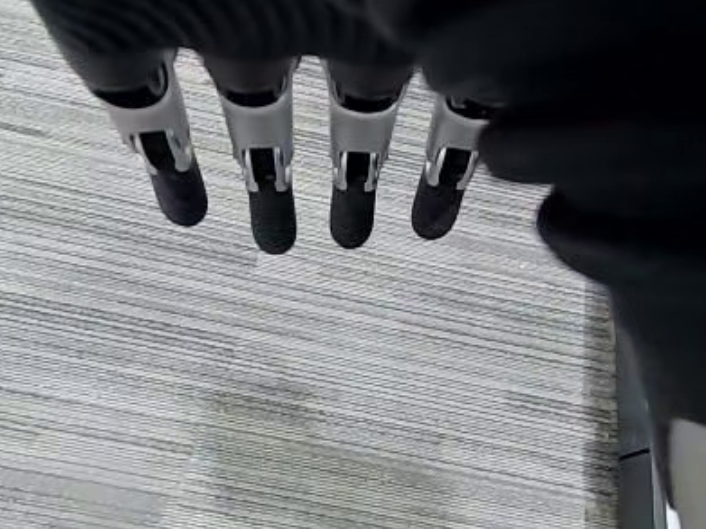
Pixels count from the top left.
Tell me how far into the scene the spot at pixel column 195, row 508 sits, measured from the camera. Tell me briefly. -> 47.5 cm.
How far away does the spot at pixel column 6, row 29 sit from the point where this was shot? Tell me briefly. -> It's about 67.5 cm away.
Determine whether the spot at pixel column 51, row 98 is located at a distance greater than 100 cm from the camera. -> Nope
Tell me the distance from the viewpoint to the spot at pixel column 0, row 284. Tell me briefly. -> The camera is 54.2 cm from the spot at pixel column 0, row 284.
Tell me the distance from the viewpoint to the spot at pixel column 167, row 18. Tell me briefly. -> Somewhere near 8.1 cm.
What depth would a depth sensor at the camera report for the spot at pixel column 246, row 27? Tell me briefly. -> The camera is 8.1 cm from the spot at pixel column 246, row 27.
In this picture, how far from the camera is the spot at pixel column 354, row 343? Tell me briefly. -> The spot at pixel column 354, row 343 sits about 56.6 cm away.
